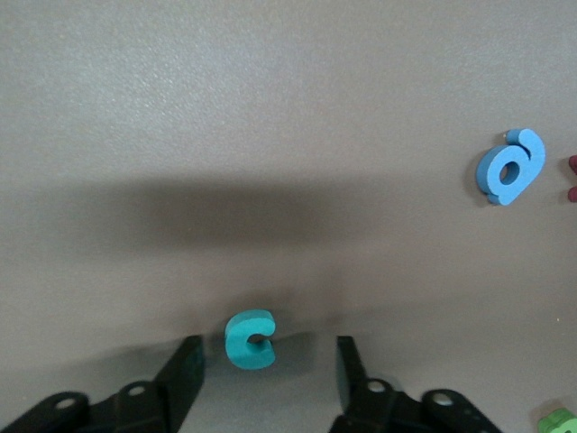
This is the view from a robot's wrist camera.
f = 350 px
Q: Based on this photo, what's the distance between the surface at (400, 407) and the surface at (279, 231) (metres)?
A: 0.078
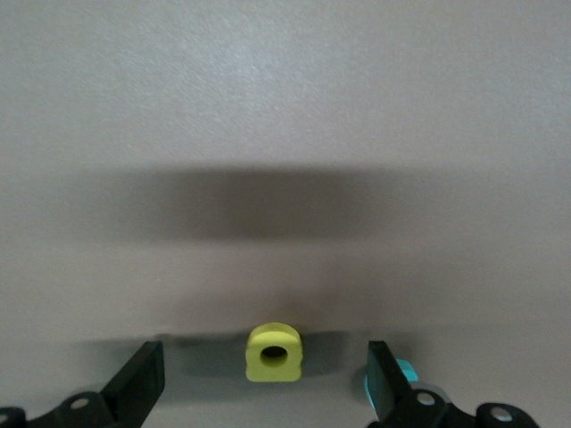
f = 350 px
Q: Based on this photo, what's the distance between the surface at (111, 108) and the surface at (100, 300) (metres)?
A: 0.079
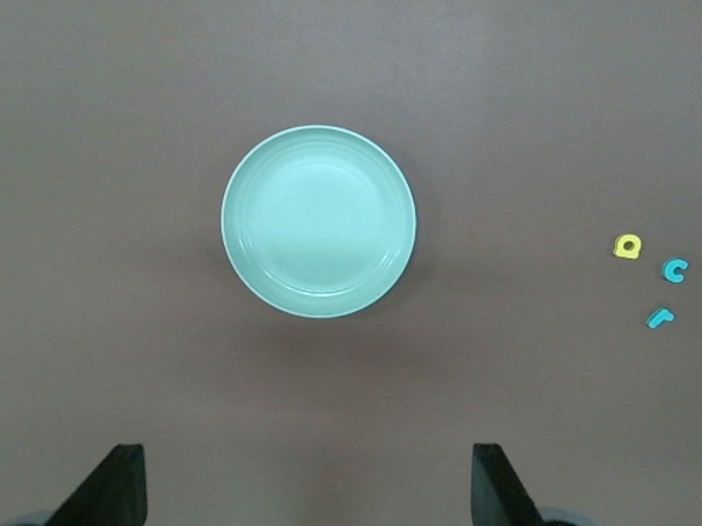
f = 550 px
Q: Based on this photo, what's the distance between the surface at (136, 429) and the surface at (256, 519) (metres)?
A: 0.181
